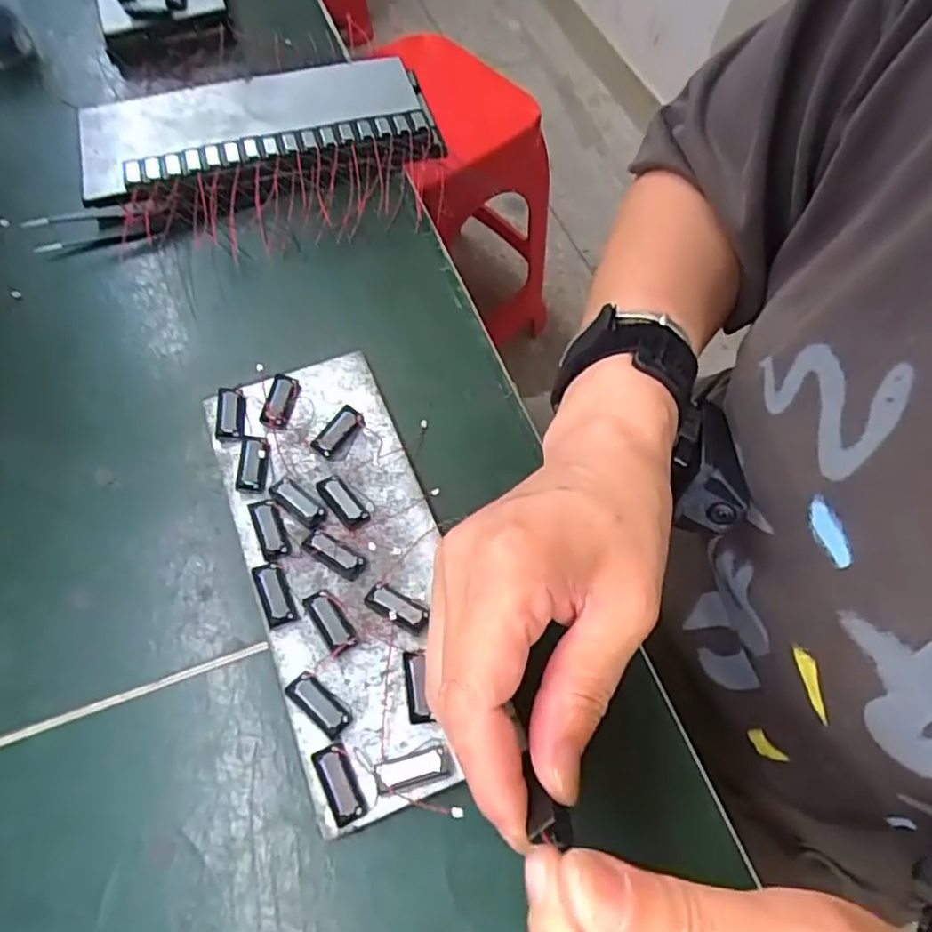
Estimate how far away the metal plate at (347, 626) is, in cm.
28.2
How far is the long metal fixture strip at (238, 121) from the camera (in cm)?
40.1
